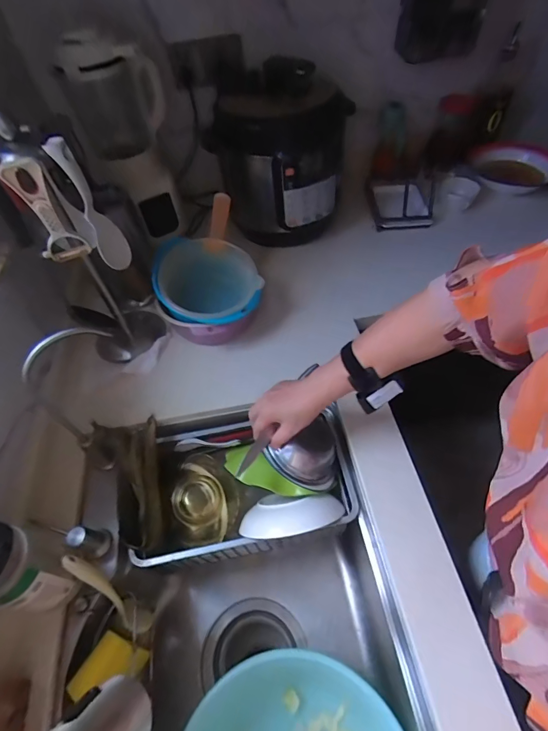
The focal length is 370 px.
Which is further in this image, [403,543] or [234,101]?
[234,101]

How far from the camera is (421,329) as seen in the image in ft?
1.39

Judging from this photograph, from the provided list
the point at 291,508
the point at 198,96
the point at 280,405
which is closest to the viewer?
the point at 280,405

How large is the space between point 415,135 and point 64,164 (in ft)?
3.11

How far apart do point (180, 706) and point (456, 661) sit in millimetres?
465

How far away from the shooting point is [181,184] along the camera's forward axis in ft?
3.39

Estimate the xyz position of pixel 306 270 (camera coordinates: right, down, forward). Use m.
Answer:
(0.090, -0.262, 1.033)

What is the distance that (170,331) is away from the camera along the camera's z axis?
0.81 metres

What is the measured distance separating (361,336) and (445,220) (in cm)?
69.4

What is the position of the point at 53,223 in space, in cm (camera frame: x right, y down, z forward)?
(-31.1, -20.1, 52.8)

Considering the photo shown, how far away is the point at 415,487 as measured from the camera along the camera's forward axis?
1.879ft

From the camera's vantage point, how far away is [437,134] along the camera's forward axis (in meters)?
1.08

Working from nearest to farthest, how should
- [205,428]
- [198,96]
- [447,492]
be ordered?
1. [205,428]
2. [198,96]
3. [447,492]

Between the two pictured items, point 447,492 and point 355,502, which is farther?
point 447,492

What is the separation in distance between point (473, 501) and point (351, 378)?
1.10 metres

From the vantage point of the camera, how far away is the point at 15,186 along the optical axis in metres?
0.48

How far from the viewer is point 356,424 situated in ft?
2.11

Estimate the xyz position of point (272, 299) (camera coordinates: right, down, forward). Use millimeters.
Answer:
(-4, -188, 1063)

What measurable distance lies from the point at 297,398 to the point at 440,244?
29.29 inches

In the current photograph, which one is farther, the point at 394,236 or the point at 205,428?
the point at 394,236

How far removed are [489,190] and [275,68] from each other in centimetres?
61.8

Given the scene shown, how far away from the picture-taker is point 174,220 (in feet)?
3.24

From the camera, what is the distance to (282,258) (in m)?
1.01
